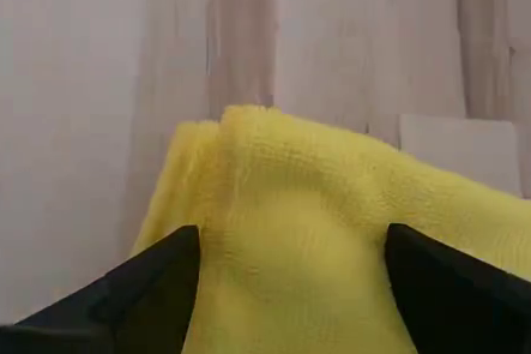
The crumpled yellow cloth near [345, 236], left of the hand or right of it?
Looks like right.
